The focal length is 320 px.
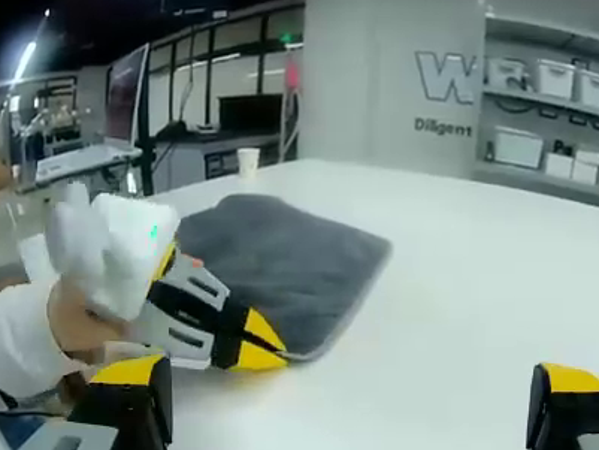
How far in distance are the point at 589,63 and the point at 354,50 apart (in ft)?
7.233

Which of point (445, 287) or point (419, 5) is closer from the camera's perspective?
point (445, 287)

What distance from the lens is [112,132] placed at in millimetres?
733

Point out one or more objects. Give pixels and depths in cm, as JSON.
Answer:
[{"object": "towel", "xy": [295, 253], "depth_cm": 44.6}]

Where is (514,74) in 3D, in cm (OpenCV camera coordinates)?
(147.6, -108.1, 165.4)

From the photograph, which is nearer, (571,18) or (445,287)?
(445,287)

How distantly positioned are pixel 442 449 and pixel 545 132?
9.381 ft

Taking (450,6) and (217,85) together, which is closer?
(450,6)

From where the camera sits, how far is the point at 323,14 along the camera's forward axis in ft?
8.463

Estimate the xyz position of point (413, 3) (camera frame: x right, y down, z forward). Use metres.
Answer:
(0.973, -2.058, 2.254)

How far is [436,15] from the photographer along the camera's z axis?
2.196 metres

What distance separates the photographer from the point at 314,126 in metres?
2.985

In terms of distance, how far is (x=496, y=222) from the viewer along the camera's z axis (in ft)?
1.982

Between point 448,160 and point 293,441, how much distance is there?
9.280 ft

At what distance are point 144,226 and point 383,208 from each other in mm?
586

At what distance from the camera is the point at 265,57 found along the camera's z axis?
3585mm

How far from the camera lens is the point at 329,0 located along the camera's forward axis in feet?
8.225

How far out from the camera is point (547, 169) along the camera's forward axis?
5.971 feet
